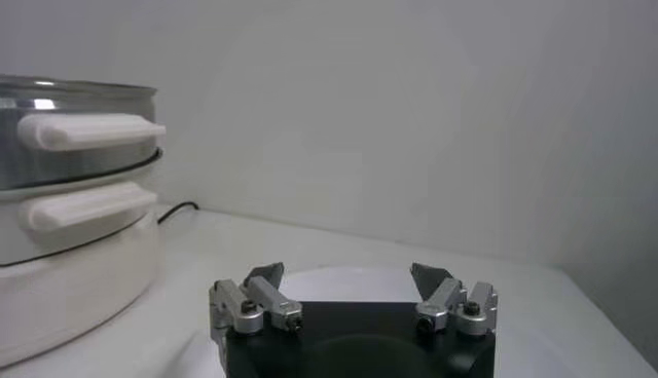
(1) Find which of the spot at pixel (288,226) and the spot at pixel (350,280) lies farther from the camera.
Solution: spot at pixel (288,226)
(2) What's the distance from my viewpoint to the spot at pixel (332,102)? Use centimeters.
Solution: 53.1
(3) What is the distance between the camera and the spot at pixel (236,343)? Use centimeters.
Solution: 13.4
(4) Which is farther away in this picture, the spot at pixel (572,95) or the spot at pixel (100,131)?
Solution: spot at pixel (572,95)
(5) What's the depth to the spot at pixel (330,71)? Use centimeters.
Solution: 52.0
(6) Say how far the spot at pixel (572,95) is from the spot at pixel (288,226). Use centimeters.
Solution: 46.4
